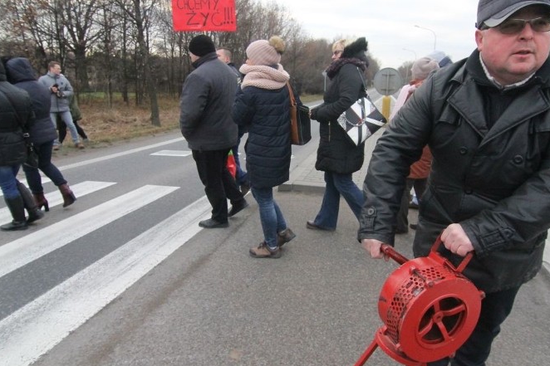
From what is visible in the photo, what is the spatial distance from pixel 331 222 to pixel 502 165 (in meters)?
3.13

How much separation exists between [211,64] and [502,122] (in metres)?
3.46

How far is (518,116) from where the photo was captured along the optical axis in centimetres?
147

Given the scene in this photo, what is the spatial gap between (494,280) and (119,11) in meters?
26.5

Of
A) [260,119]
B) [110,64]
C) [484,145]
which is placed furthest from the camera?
[110,64]

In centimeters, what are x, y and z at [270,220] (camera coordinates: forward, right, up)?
(387, -4, -36)

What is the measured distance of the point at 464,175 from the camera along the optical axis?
1654 millimetres

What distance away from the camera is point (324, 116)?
3.93 m

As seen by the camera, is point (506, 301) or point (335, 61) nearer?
point (506, 301)

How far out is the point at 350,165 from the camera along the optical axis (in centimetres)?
402

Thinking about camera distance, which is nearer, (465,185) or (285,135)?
(465,185)

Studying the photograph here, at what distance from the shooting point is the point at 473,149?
1569mm

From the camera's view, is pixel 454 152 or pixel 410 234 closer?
pixel 454 152

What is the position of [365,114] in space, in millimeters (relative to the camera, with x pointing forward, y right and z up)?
(3868, 899, 672)

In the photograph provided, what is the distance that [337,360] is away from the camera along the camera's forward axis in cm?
246

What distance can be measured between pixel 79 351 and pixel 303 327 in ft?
4.68

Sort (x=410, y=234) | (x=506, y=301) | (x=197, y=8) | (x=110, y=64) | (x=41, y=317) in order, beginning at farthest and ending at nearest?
(x=110, y=64) → (x=197, y=8) → (x=410, y=234) → (x=41, y=317) → (x=506, y=301)

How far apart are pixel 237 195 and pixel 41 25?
20598 mm

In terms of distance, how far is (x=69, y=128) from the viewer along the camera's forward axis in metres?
9.85

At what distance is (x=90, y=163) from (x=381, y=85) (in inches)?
274

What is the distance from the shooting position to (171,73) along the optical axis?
33.7 m

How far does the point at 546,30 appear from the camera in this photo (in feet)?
4.77

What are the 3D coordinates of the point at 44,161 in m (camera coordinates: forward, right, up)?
(5.28, -2.94, 0.28)
